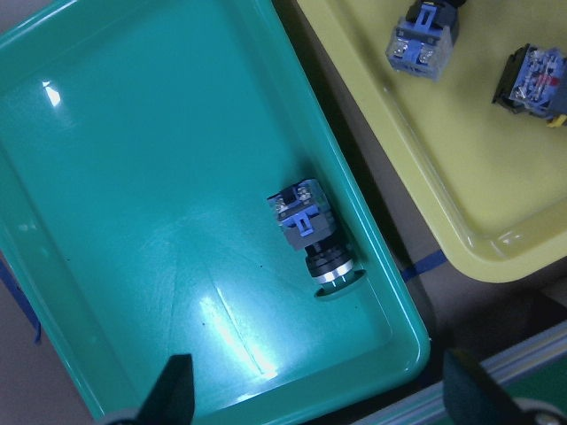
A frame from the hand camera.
### Tell me the distance from the viewpoint to the spot at <515, 357>.
23.9 cm

### From where the camera stands, is the spot at <189, 282> or the spot at <465, 24> closer?
the spot at <465, 24>

### At what distance from the camera does the spot at <290, 368> appear?
31.2 cm

### Distance of the spot at <62, 19> from the lens?
27.4 cm

### Please determine how far apart the spot at <135, 161> and the spot at <290, 368> are.
19.4 cm

